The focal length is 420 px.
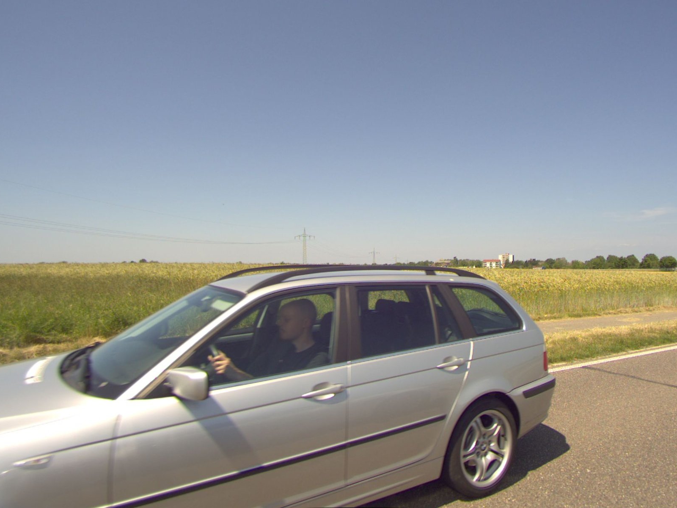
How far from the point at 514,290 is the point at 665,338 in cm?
741

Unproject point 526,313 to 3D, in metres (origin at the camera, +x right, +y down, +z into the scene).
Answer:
(1.45, 0.43, 3.05)

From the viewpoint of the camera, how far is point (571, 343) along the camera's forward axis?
313cm

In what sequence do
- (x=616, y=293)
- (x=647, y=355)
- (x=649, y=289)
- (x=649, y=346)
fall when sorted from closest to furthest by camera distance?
1. (x=647, y=355)
2. (x=649, y=346)
3. (x=616, y=293)
4. (x=649, y=289)

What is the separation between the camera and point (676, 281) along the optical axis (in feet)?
70.8

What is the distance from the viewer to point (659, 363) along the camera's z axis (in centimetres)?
596

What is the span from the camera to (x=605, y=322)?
3.57m

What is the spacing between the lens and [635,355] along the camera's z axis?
12.0ft

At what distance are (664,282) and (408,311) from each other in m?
23.5

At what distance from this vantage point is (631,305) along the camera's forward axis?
56.8ft

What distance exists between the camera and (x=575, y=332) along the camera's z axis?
316 cm

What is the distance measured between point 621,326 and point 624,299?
19110mm

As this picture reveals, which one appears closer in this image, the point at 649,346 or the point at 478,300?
the point at 478,300

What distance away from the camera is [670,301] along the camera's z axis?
1889 cm

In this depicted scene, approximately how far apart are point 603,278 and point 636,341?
1798 cm

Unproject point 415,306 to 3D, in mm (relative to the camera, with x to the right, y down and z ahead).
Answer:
(856, 525, 4306)

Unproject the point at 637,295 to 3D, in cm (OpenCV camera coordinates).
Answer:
(1464, 193, 1923)

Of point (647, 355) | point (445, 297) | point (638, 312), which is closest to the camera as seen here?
point (445, 297)

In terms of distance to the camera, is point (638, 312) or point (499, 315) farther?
point (638, 312)

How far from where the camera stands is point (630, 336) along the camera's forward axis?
3.59m

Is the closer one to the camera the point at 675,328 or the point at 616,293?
the point at 675,328

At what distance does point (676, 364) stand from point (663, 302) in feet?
54.2

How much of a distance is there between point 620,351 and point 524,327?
1305 mm
